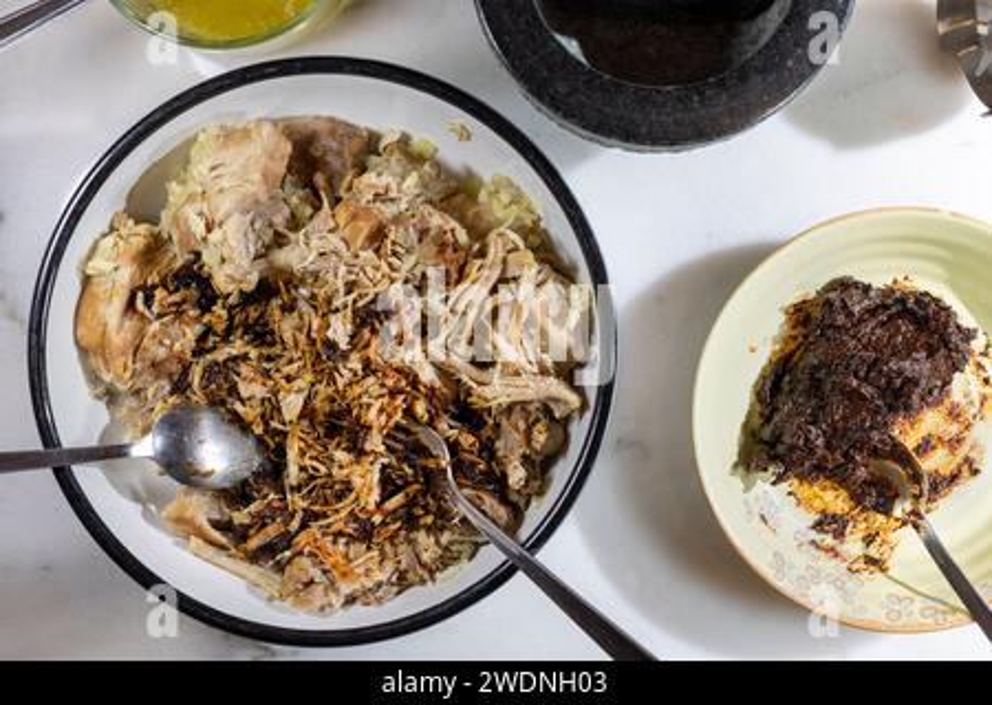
(1) Depth estimate for the black rim of bowl @ x=153, y=128, please.
Solution: around 33 inches
(2) Depth estimate for point x=25, y=95, please.
Solution: around 36 inches
(3) Depth estimate for the metal spoon @ x=534, y=567, please.
Solution: around 32 inches
